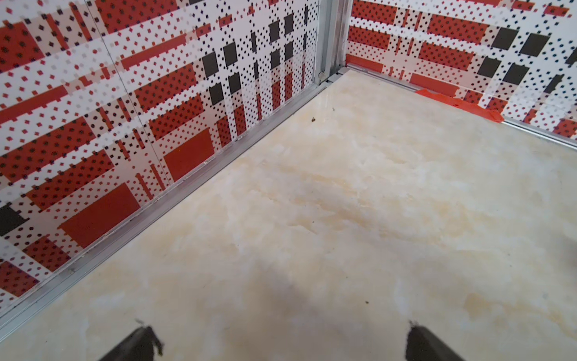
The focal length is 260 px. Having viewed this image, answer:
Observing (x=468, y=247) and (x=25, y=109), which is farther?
(x=468, y=247)

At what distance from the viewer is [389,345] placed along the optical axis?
17.9 cm

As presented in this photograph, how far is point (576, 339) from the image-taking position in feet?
0.60

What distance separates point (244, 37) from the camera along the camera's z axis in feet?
1.07

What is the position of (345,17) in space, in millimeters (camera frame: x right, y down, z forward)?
(87, -234, 425)

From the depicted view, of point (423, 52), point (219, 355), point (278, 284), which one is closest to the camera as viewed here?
point (219, 355)

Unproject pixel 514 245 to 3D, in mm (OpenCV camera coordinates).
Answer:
(191, 52, 229)

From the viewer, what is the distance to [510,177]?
280 millimetres

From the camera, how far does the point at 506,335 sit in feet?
0.60

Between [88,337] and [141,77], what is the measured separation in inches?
8.08

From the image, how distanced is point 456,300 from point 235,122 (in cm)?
31.2

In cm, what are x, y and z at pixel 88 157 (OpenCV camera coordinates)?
(-18.5, -1.9, 24.0)

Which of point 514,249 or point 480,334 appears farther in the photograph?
point 514,249

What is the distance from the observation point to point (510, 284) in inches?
8.18

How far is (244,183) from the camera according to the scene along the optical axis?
0.894ft

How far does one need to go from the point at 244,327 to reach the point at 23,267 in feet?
0.72

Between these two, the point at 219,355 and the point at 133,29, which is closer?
the point at 219,355

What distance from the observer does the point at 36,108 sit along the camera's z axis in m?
0.20

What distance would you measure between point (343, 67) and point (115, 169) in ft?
1.27

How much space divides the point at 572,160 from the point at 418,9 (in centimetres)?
24.8

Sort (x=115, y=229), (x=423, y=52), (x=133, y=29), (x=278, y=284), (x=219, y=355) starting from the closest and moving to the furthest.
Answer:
1. (x=219, y=355)
2. (x=278, y=284)
3. (x=133, y=29)
4. (x=115, y=229)
5. (x=423, y=52)

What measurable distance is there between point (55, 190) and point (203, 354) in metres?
0.19

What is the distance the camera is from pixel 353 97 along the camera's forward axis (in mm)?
373
